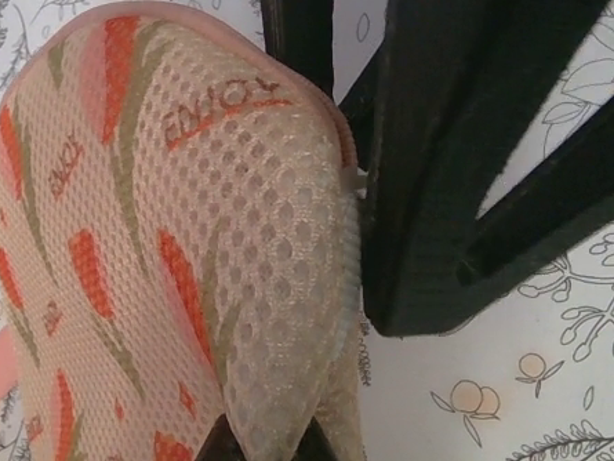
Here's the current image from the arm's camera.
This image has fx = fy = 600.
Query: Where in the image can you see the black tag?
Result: not in frame
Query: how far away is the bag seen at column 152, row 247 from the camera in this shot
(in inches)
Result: about 4.0 inches
